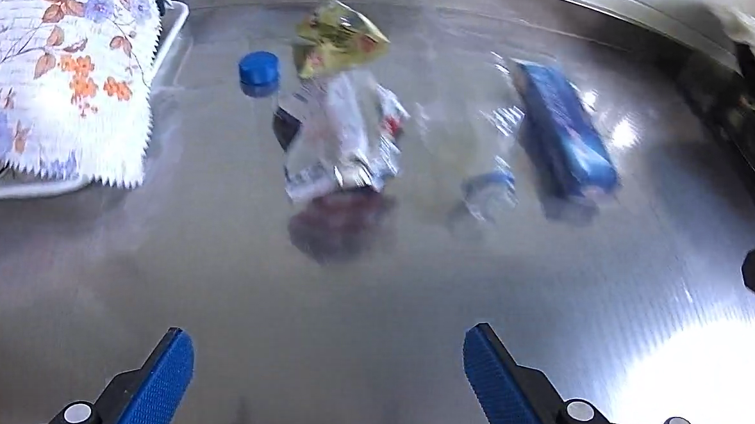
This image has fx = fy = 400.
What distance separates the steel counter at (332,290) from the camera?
19.3 centimetres
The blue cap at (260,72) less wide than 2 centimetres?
no
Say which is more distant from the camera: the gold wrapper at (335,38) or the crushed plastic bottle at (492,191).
the gold wrapper
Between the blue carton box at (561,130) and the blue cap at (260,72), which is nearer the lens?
the blue carton box
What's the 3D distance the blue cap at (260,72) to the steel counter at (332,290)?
17.4 centimetres
